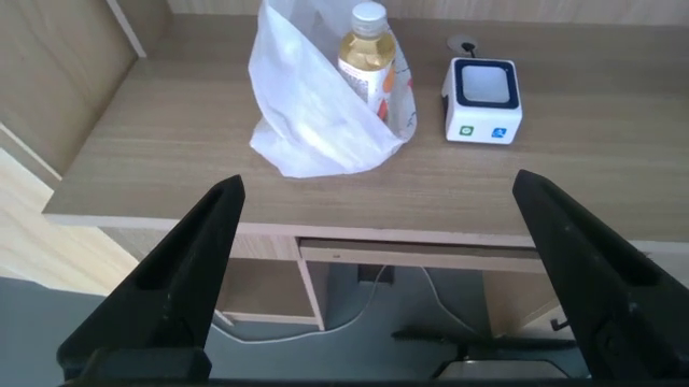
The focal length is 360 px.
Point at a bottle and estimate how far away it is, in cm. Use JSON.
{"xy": [367, 47], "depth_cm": 41.1}
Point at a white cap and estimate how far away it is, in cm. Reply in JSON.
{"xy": [371, 27], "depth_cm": 39.2}
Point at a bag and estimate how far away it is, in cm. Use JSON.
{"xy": [321, 138], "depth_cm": 44.6}
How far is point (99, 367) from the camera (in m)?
0.064
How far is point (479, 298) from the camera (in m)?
1.130
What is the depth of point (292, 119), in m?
0.449
